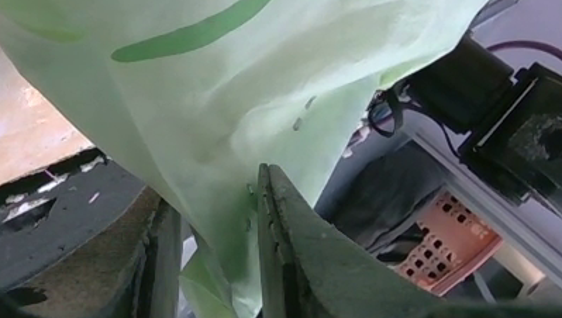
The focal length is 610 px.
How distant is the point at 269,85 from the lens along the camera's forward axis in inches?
5.30

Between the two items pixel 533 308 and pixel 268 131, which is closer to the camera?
pixel 533 308

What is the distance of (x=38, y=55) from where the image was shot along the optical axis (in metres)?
0.10

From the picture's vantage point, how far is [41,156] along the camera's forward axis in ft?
0.61

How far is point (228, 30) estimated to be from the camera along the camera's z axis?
4.55 inches

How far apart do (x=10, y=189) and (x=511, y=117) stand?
339mm

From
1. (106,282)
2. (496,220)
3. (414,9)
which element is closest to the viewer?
(106,282)

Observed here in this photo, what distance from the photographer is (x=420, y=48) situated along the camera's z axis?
166 millimetres

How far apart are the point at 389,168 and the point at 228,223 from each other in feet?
1.91

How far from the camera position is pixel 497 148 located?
0.42m

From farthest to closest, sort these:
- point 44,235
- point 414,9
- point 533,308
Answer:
1. point 44,235
2. point 414,9
3. point 533,308

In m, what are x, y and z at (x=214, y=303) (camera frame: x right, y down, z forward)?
(-0.015, 0.032, 0.141)

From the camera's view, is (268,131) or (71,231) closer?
(268,131)

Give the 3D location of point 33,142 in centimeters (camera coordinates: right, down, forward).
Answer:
(-7.4, -0.5, 17.6)

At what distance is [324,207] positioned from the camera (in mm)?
670

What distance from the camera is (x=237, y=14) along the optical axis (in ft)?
0.37

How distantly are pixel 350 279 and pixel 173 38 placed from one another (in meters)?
0.05

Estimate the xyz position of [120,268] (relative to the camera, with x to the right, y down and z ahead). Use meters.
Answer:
(-0.022, 0.015, 0.084)

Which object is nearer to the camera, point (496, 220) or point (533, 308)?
point (533, 308)

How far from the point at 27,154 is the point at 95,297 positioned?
0.396ft

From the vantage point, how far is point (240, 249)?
13.9 centimetres

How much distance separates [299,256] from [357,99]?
8.2 centimetres
